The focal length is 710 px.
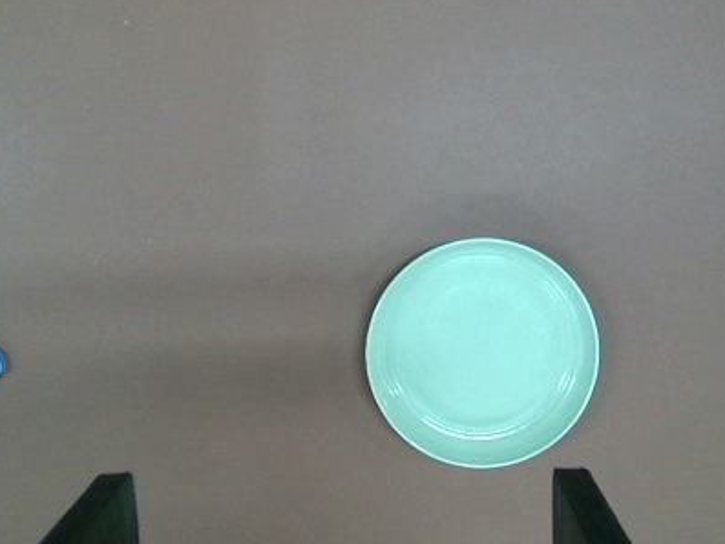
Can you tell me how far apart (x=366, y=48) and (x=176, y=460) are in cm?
40.2

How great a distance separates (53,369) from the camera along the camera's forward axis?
645mm

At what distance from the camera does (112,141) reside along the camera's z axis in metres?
0.618

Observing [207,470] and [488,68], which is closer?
[488,68]

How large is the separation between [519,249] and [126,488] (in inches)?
19.01

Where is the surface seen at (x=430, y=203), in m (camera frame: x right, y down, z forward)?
(0.059, -0.060, 0.610)

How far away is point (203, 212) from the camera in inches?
24.45

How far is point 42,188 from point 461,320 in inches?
15.11

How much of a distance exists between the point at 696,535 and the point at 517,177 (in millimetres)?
359

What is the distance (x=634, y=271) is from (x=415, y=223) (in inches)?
7.70

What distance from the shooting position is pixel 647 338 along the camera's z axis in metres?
0.614

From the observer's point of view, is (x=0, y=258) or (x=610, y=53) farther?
(x=0, y=258)

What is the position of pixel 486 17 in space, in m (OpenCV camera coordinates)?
(0.106, -0.219, 0.588)

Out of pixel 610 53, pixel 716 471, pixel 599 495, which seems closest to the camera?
pixel 599 495

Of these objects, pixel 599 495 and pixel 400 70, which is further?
pixel 400 70

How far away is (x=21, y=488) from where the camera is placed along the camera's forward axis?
660 millimetres

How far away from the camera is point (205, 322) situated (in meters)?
0.633

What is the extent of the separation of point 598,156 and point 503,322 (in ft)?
0.544

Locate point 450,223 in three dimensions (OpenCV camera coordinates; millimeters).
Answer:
(76, -43, 611)

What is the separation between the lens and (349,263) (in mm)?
620

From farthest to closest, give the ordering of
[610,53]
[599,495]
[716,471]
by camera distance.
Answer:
[716,471]
[610,53]
[599,495]

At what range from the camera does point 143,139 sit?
2.022 feet

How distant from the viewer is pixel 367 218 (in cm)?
61.5
